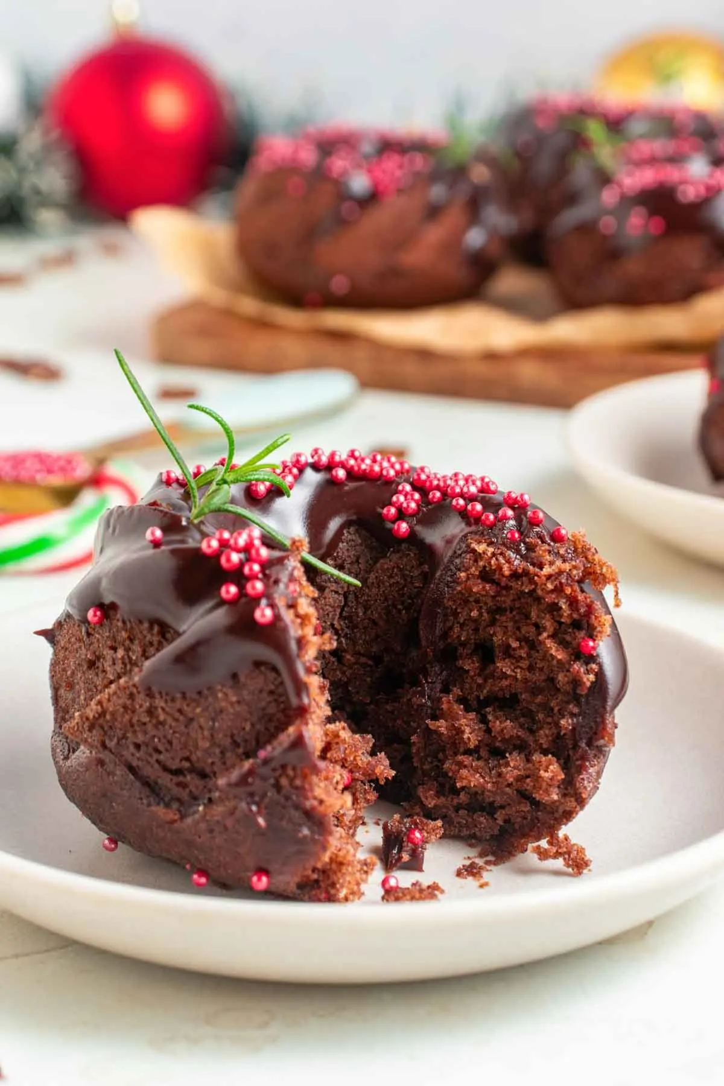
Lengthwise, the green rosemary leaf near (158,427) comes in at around 0.029 m.
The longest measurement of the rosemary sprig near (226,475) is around 0.057 m.
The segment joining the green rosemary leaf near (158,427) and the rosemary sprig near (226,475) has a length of 0.018 m.
